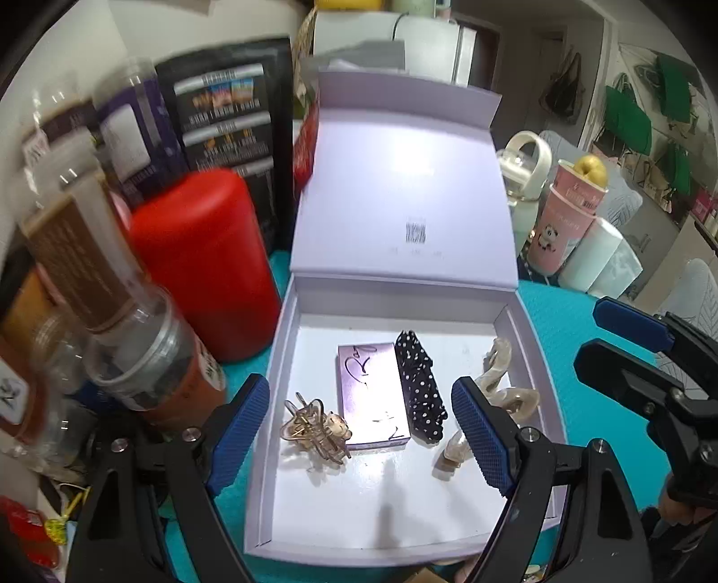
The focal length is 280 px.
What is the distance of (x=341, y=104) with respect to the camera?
10.93 inches

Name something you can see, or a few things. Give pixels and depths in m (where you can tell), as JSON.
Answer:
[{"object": "lavender box", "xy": [287, 359], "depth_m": 0.224}, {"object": "polka-dot hair tie", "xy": [422, 388]}, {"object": "red canister", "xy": [202, 265], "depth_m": 0.161}, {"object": "purple palette", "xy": [373, 395], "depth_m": 0.212}]

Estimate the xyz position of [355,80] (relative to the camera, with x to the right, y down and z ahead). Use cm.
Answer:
(-0.2, -26.1, 24.4)

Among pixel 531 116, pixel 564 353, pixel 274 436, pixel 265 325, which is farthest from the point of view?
pixel 531 116

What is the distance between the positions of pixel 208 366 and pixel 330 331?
0.405ft

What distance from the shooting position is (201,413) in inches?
6.63

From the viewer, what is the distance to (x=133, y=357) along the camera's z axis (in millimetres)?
119

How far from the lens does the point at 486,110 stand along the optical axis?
0.850 feet

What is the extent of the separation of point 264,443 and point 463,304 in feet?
0.718

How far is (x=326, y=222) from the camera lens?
0.814 feet

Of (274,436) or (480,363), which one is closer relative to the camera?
(274,436)

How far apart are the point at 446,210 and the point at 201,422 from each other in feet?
0.953

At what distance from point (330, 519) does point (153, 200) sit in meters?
0.270

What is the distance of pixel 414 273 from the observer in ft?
0.797

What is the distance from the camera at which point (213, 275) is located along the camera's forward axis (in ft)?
0.561

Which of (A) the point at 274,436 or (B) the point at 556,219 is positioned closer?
(A) the point at 274,436

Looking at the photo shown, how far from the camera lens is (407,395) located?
8.39 inches

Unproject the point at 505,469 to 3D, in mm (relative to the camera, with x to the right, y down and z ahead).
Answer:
(43, 48, 61)
